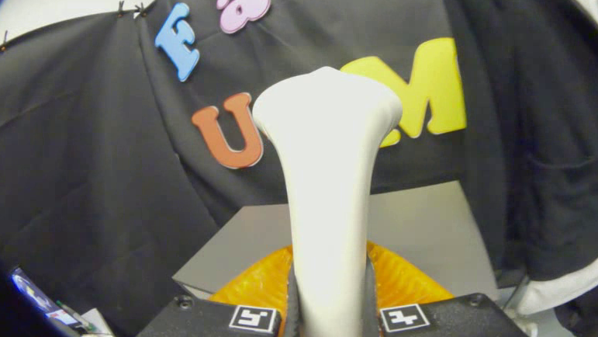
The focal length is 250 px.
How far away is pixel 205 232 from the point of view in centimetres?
108.3

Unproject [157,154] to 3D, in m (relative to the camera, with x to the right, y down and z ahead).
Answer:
(-0.612, -0.052, 0.949)

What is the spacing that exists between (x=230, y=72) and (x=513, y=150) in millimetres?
846

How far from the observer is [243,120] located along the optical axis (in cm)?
86.7

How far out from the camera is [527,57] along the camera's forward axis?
0.146 meters

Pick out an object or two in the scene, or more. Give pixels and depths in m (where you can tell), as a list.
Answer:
- dark buttoned jacket (553, 115)
- smooth white plastic garment steamer (326, 185): 0.119 m

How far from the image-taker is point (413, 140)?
668 mm

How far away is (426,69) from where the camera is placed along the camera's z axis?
1.776 feet

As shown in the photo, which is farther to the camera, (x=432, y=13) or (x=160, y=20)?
(x=160, y=20)

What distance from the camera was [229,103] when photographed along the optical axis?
2.796ft

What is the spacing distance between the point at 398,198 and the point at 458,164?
13.39 inches

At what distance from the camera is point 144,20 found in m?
0.815

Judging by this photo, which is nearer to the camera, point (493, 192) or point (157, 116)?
point (493, 192)

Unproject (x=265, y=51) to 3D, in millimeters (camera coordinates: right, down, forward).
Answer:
(-120, -423, 717)

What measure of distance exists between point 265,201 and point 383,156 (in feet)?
1.689

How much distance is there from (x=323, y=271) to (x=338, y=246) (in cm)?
1.5

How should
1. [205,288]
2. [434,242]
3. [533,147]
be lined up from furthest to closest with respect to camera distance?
[205,288]
[434,242]
[533,147]

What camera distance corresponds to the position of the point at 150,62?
88.2 centimetres
